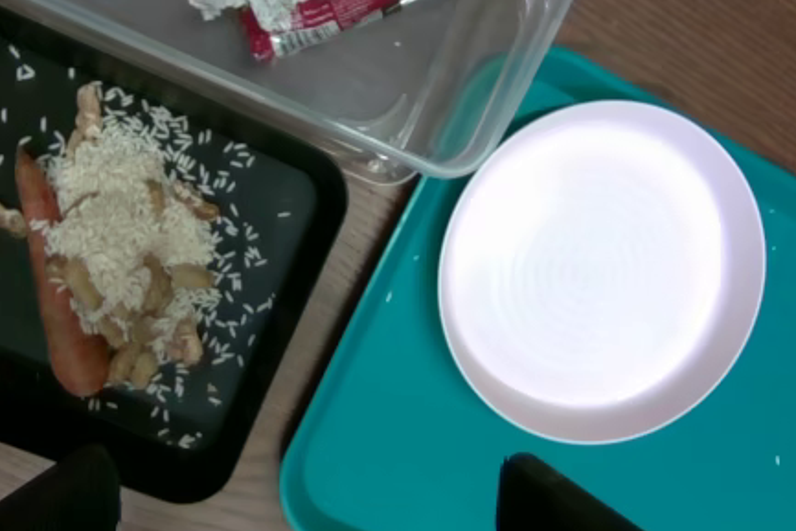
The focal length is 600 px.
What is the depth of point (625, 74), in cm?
33.0
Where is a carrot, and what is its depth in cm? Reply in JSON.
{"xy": [78, 350], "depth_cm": 29.2}
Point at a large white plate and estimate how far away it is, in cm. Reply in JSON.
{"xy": [605, 254], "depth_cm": 33.6}
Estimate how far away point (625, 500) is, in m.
0.361
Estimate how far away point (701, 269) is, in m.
0.340
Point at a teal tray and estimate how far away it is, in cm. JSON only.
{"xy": [784, 524], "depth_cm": 37.5}
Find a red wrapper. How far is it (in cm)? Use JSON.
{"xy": [328, 13], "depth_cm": 28.4}
